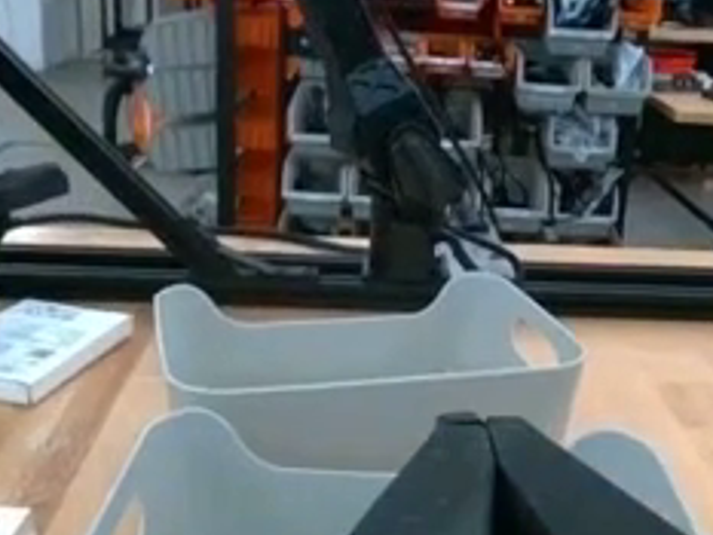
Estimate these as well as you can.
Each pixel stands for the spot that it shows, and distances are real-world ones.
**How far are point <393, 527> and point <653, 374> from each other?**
The distance is about 592 mm.

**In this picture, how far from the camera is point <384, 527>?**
About 76 mm.

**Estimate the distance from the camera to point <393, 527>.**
76 mm or so.

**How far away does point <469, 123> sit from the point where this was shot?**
Roughly 2283 mm.

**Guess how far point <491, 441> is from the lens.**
Close to 95 mm.

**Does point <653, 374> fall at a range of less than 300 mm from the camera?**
no

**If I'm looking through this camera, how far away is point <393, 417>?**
I'd estimate 434 mm.

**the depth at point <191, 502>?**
The depth is 396 mm.

